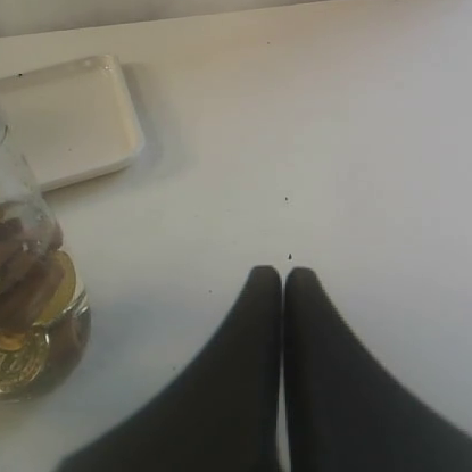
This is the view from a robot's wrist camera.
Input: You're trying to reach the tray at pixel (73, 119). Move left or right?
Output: left
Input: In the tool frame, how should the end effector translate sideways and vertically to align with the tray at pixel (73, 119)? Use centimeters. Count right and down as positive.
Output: [-17.9, 5.8]
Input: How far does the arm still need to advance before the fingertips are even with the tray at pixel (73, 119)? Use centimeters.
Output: 39.4
